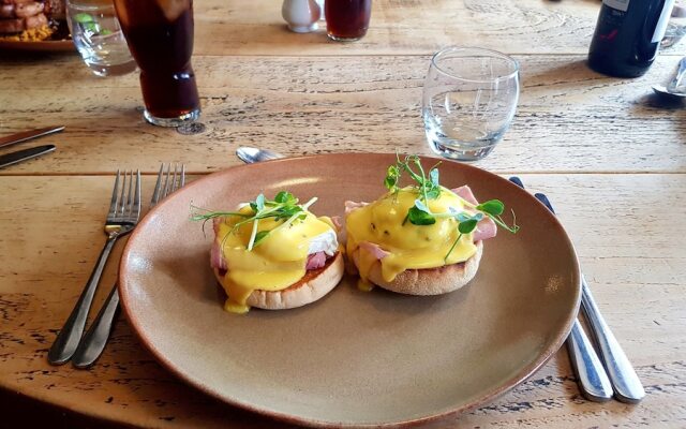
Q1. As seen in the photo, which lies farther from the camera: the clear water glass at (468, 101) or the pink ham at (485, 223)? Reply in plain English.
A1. In terms of distance to the camera, between the clear water glass at (468, 101) and the pink ham at (485, 223) the larger belongs to the clear water glass.

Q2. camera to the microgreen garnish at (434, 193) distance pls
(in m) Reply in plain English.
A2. The camera is separated from the microgreen garnish at (434, 193) by 0.604 metres.

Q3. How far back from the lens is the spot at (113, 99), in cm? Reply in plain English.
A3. The spot at (113, 99) sits 85.2 centimetres from the camera.

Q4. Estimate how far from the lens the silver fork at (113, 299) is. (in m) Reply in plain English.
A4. The camera sees the silver fork at (113, 299) at a depth of 0.588 metres.

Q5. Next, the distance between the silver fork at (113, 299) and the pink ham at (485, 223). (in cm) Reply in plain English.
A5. In the real scene, the silver fork at (113, 299) and the pink ham at (485, 223) are separated by 24.2 centimetres, point to point.

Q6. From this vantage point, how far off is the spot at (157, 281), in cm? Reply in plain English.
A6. Seen from the camera, the spot at (157, 281) lies at a depth of 59.1 centimetres.

